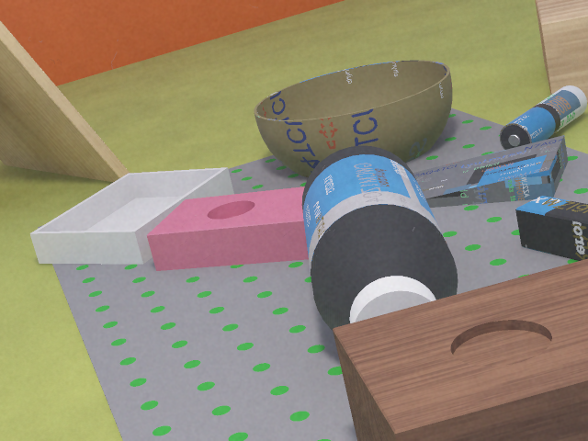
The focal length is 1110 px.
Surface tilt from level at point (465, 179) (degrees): 9°
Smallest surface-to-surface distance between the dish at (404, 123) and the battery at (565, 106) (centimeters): 4 centimetres
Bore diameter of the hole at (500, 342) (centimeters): 3 centimetres
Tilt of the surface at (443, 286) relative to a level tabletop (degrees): 87°
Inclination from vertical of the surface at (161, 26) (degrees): 0°
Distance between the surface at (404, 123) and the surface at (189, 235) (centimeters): 14 centimetres
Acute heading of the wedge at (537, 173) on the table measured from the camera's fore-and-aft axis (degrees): 66°
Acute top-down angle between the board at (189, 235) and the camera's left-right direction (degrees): 18°
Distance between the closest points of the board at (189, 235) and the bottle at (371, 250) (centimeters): 1 centimetre
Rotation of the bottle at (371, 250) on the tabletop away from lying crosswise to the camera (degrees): 88°
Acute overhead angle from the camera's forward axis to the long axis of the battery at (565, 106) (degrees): 43°
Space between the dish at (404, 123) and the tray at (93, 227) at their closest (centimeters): 3 centimetres
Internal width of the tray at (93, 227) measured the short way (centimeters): 7 centimetres
